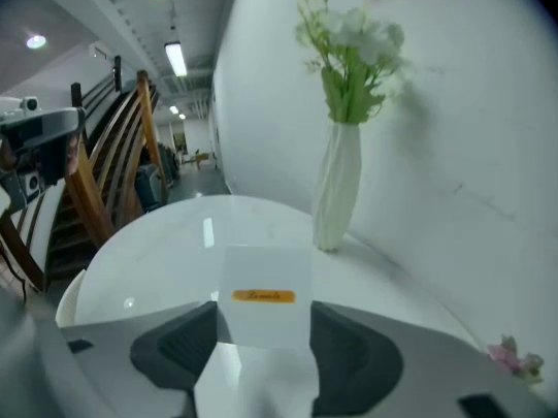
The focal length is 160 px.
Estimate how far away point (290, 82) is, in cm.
39.4
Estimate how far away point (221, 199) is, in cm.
51.7
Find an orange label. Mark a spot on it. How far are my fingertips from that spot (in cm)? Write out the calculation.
Where the fingertips would meet: at (255, 298), depth ~ 10.7 cm
Orange label: at (264, 294), depth ~ 9.8 cm
Forward = object depth - fingertip depth = 9.8 - 10.7 = -0.9 cm
Right of the fingertips ~ 0.6 cm
Down from the fingertips ~ -0.7 cm
Total distance = sqrt(forward**2 + right**2 + down**2) = sqrt((-0.9)**2 + 0.6**2 + (-0.7)**2) = 1.3 cm
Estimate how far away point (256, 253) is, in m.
0.110
